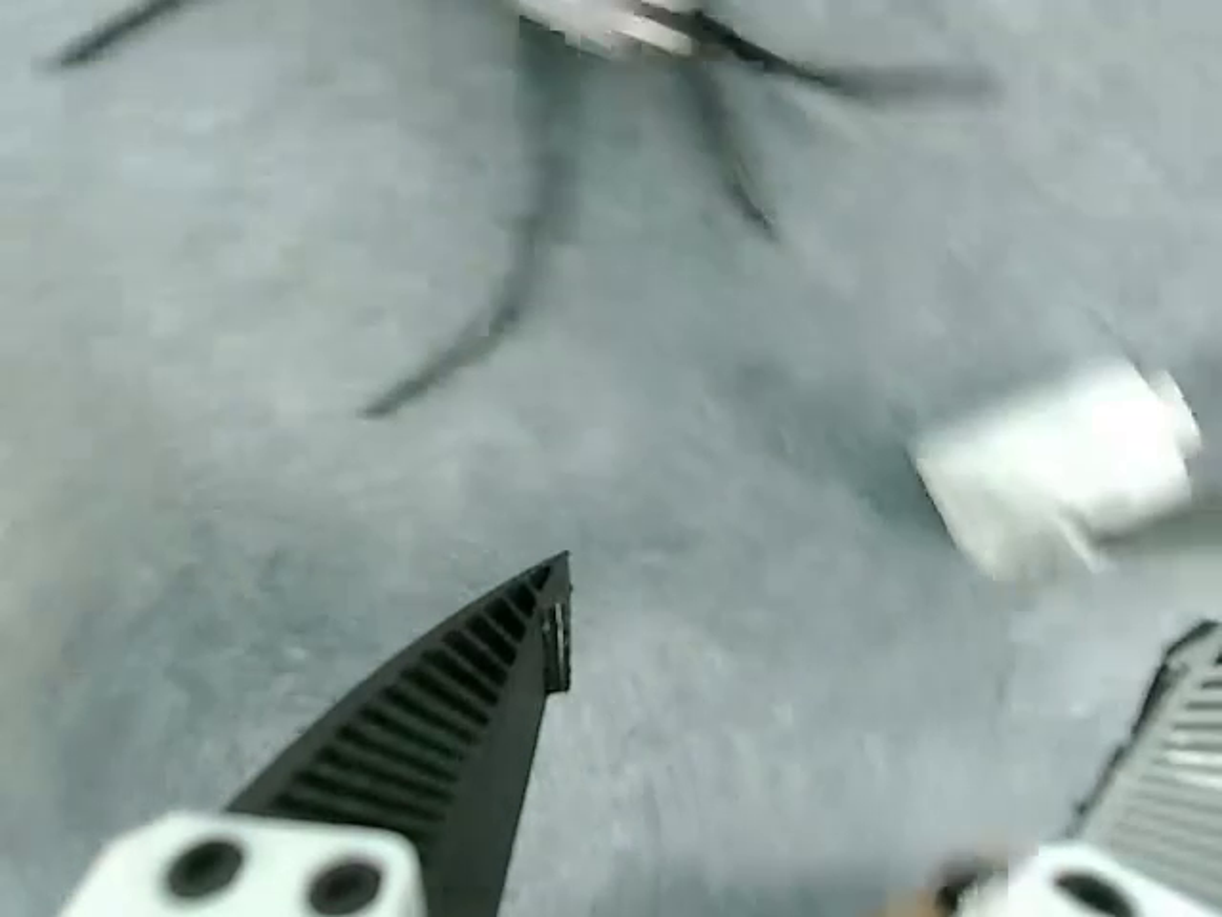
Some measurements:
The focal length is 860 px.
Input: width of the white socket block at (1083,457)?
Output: 36 millimetres
